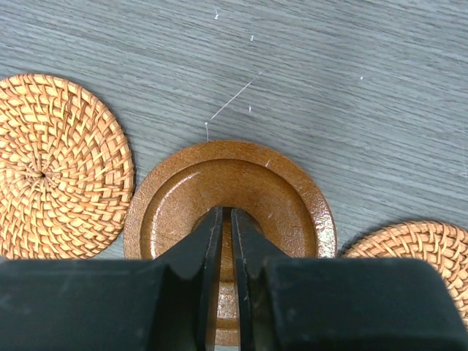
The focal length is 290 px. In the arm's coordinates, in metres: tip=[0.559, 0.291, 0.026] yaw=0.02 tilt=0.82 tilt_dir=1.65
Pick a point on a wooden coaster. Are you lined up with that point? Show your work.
Wooden coaster: at (246, 175)
Going straight down, the gripper lands at: (225, 213)
Gap right in the image ≈ 0.010 m
Gap up in the image ≈ 0.020 m
Image right, in the arm's axes = (cos(yaw), sin(yaw)) = (cos(0.02), sin(0.02)) = (1.000, 0.020)
Image up, in the arm's axes = (-sin(yaw), cos(yaw)) = (-0.020, 1.000)
Move = gap right * image right + gap up * image up = 0.010 * (1.000, 0.020) + 0.020 * (-0.020, 1.000) = (0.010, 0.020) m
New position = tip + move = (0.559, 0.291) + (0.010, 0.020) = (0.569, 0.311) m
Length of the move = sqrt(0.010^2 + 0.020^2) = 0.022 m
Lined up (within 0.02 m)? 0.022 >= 0.02, so no
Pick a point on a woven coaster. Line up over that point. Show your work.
Woven coaster: at (67, 166)
Going straight down, the gripper lands at: (225, 213)
Gap right in the image ≈ -0.087 m
Gap up in the image ≈ 0.024 m
Image right, in the arm's axes = (cos(yaw), sin(yaw)) = (cos(0.02), sin(0.02)) = (1.000, 0.020)
Image up, in the arm's axes = (-sin(yaw), cos(yaw)) = (-0.020, 1.000)
Move = gap right * image right + gap up * image up = -0.087 * (1.000, 0.020) + 0.024 * (-0.020, 1.000) = (-0.087, 0.022) m
New position = tip + move = (0.559, 0.291) + (-0.087, 0.022) = (0.472, 0.313) m
Length of the move = sqrt((-0.087)^2 + 0.022^2) = 0.090 m
Lined up to begin with (within 0.02 m)? 0.090 >= 0.02, so no
